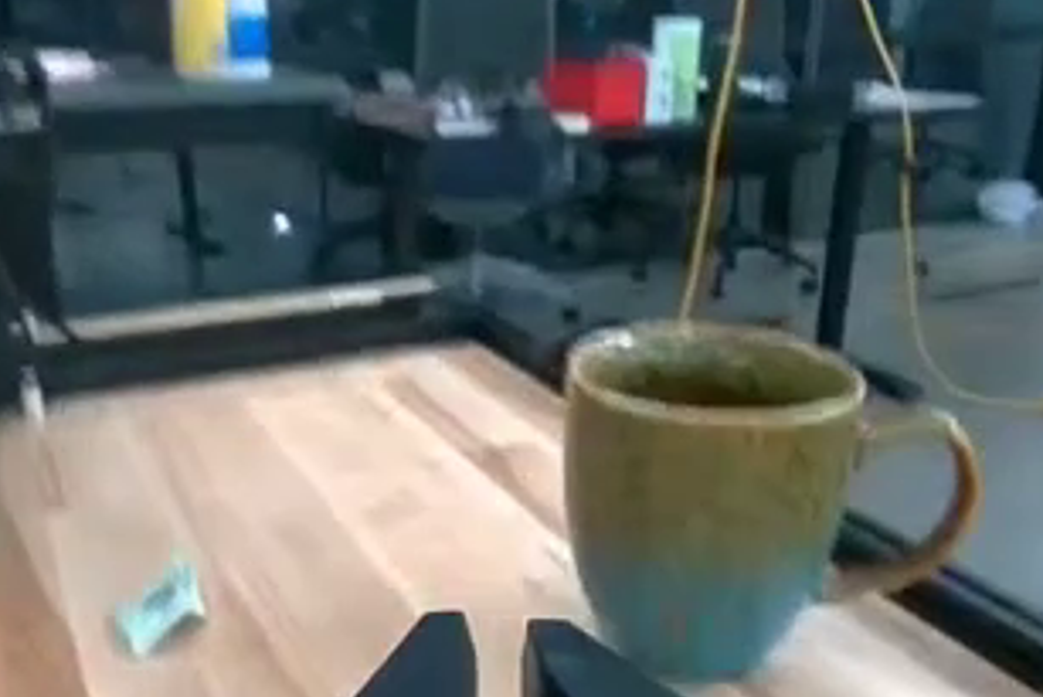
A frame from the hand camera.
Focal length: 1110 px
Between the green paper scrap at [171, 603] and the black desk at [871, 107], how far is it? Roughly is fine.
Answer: 3248mm
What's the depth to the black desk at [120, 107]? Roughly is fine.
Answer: 1130mm
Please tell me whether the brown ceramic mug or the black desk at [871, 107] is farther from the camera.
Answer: the black desk
